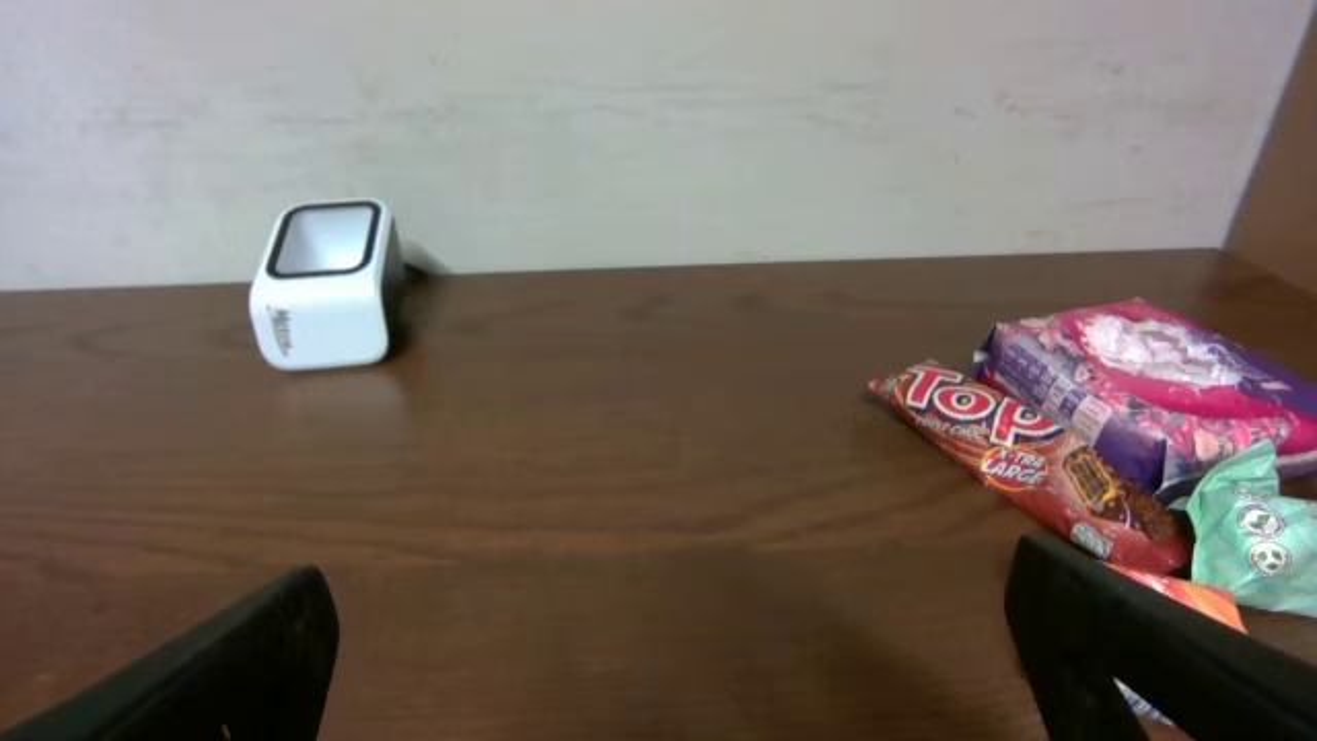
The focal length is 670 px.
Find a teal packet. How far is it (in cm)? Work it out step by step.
Position in the image: (1256, 552)
Edge pixels: (1252, 447), (1252, 606)
Size in pixels = 606 − 447 = 159 px
Physical size ≈ 6.7 cm
Distance = focal length × physical size ÷ size in pixels = 670 × 6.7 ÷ 159 = 28.2 cm
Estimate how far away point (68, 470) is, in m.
0.384
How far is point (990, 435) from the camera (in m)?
0.351
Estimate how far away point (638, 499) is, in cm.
35.2
